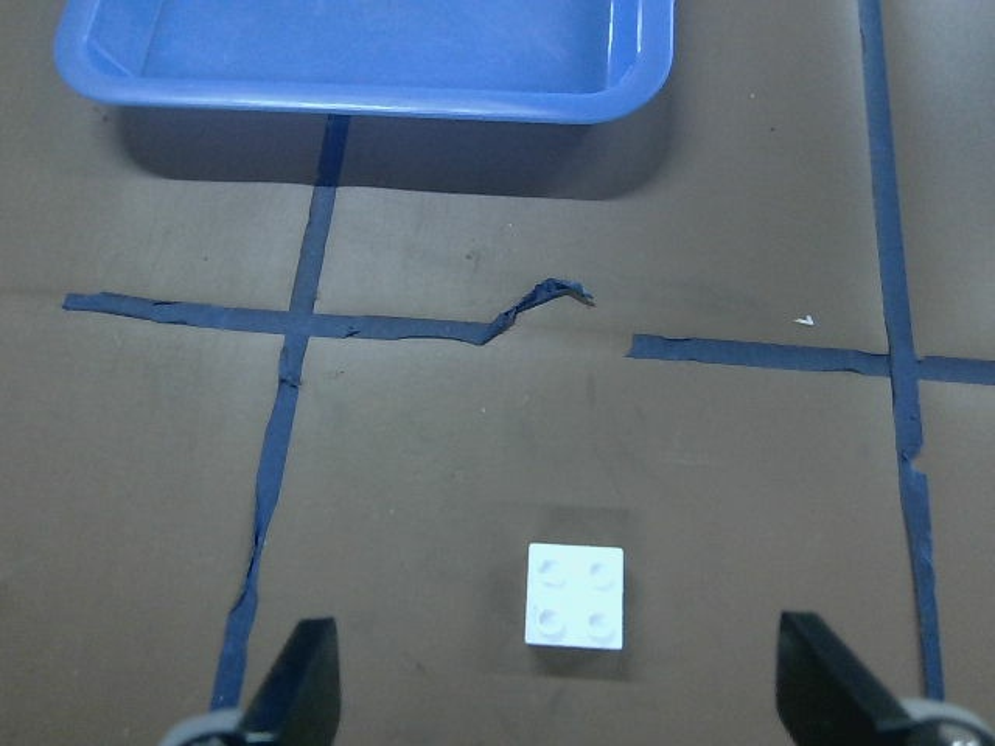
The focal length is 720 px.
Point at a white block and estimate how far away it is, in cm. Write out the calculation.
Pixel: (576, 589)
Opposite edges: (573, 647), (578, 546)
Size in pixels = sqrt((578 - 573)**2 + (647 - 546)**2) = 101 px
True size ~ 3.2 cm
Depth = focal length * true size / size in pixels = 720 * 3.2 / 101 = 22.8 cm
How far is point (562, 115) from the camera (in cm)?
28.3
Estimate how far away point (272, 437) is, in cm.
28.1
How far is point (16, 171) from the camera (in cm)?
32.8
